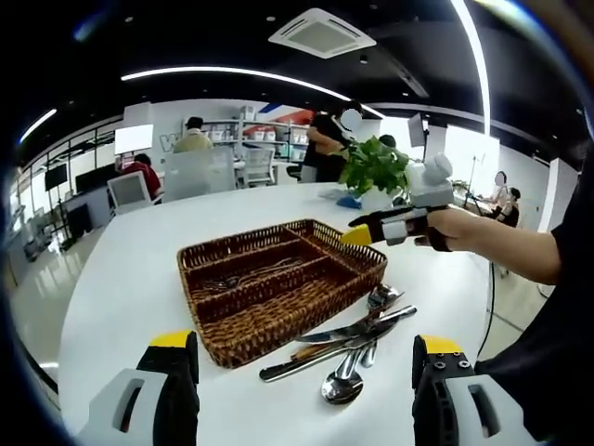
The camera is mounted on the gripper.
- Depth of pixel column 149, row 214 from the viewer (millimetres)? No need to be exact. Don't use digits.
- Six hundred thirty-seven millimetres
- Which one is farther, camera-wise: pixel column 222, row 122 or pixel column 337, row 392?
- Pixel column 222, row 122
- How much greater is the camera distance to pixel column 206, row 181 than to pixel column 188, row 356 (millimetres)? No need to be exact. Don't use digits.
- Nine hundred fifty-seven millimetres
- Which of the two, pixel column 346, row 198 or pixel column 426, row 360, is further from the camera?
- Pixel column 346, row 198
